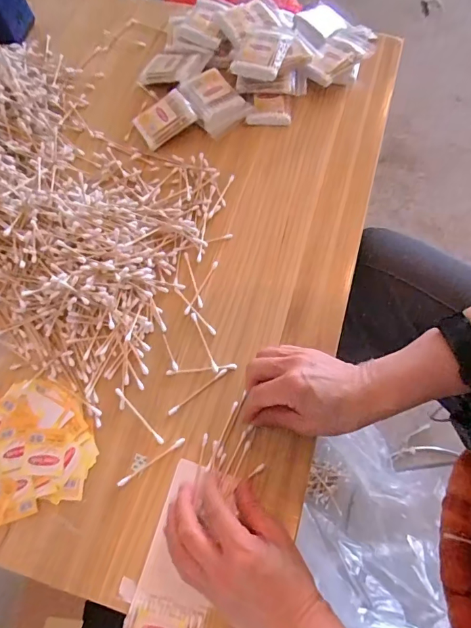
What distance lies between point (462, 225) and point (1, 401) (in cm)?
118.7

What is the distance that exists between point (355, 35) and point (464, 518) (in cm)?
67.3

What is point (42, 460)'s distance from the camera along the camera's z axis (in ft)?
1.346

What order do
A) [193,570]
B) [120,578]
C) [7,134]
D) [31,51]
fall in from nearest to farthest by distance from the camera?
[193,570], [120,578], [7,134], [31,51]

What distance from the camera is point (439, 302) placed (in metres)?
0.471

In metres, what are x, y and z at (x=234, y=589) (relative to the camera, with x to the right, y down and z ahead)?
(-0.001, 0.215, 0.326)

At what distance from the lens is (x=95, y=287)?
1.489ft

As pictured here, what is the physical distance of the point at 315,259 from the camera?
0.505 metres

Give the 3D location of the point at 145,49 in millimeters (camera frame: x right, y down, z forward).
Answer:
(-142, -418, 660)

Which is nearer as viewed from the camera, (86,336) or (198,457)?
(198,457)

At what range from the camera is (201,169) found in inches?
21.62

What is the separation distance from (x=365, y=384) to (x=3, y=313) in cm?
40.1

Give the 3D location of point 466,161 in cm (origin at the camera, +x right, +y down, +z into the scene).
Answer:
(68.8, -45.4, 124.3)

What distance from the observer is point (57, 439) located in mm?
416

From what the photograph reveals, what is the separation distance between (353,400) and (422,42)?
1.425m

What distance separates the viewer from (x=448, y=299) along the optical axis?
1.558 feet

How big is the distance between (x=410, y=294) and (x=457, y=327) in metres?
0.144

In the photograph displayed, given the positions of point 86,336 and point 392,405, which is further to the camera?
point 86,336

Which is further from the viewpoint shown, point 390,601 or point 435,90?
point 435,90

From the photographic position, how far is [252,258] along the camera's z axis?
0.506 meters

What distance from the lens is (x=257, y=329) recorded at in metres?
0.467

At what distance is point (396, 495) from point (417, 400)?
1.883 feet

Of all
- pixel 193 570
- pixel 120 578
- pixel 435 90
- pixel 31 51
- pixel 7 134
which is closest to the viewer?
pixel 193 570
